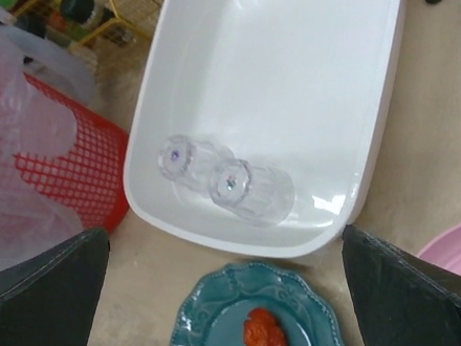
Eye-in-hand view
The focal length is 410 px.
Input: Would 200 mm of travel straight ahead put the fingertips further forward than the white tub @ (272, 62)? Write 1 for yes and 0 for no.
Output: 0
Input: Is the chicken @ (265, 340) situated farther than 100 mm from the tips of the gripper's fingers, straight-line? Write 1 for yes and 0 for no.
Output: 1
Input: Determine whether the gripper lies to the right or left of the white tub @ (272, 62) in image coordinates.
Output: Left
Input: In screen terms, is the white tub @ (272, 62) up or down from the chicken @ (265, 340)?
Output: Up
